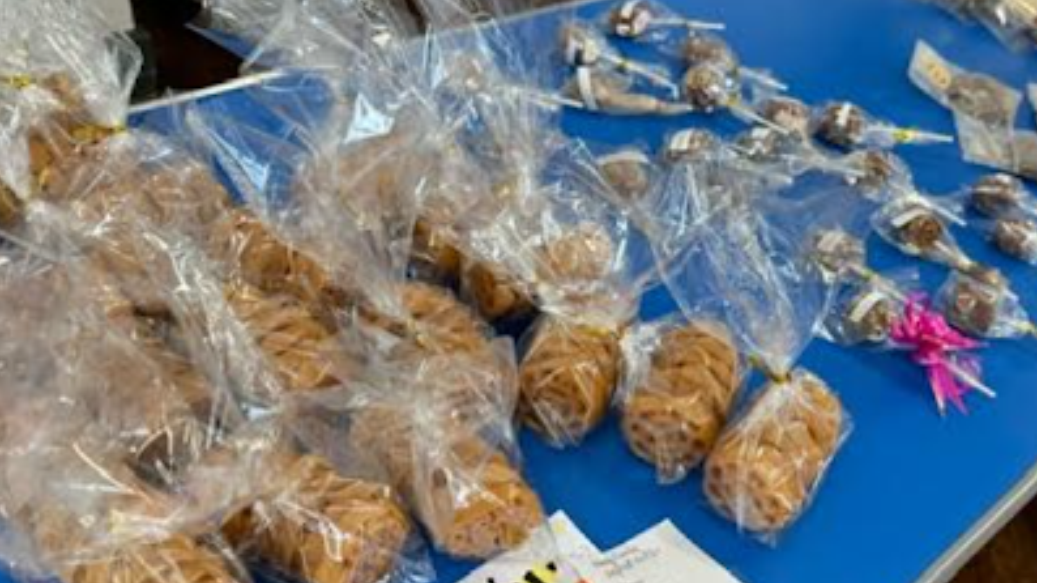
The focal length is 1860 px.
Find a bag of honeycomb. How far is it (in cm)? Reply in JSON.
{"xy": [774, 341], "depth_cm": 127.7}
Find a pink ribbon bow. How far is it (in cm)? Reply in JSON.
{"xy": [939, 351], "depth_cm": 138.5}
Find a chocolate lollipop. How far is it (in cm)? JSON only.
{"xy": [1004, 320], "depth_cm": 144.2}
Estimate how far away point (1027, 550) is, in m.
1.841
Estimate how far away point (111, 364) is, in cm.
116.3
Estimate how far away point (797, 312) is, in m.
1.313
